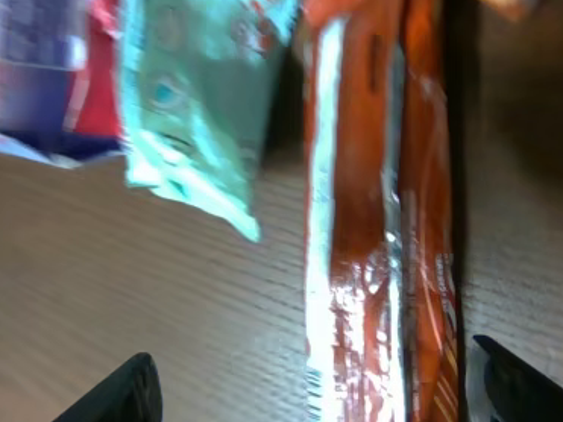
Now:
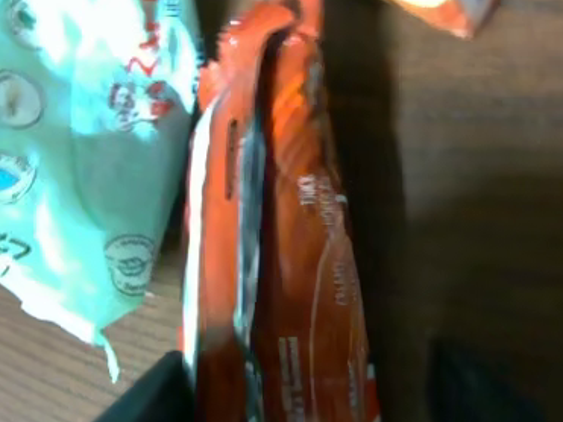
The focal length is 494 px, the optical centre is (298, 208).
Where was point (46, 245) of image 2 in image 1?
[202, 144]
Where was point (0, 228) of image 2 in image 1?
[170, 131]
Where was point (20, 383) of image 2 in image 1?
[112, 247]
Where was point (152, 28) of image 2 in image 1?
out of view
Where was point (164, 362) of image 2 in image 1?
on the gripper
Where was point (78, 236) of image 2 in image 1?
[221, 140]
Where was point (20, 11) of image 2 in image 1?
out of view
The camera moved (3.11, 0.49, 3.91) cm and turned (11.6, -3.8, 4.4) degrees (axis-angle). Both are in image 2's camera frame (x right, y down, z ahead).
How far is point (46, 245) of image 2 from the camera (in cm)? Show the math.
In image 1: (202, 144)
Lens distortion: small
With the camera's turn undone = (202, 144) rotated by (-11.6, 3.8, -4.4) degrees = (235, 251)
Parallax in x = 235 - 46 = 189 px
Pixels from centre = 235 - 298 = -63 px
Depth = (focal length · move right - pixels from centre · move ahead) / parallax = (494 · 3.11 - (-63) · 3.91) / 189 = (1536.34 - (-246.33)) / 189 = 1782.67 / 189 = 9.4 cm
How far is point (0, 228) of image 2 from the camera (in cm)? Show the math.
In image 1: (170, 131)
Lens distortion: small
With the camera's turn undone = (170, 131) rotated by (-11.6, 3.8, -4.4) degrees = (204, 241)
Parallax in x = 204 - 0 = 204 px
Pixels from centre = 204 - 298 = -94 px
Depth = (focal length · move right - pixels from centre · move ahead) / parallax = (494 · 3.11 - (-94) · 3.91) / 204 = (1536.34 - (-367.54)) / 204 = 1903.88 / 204 = 9.3 cm
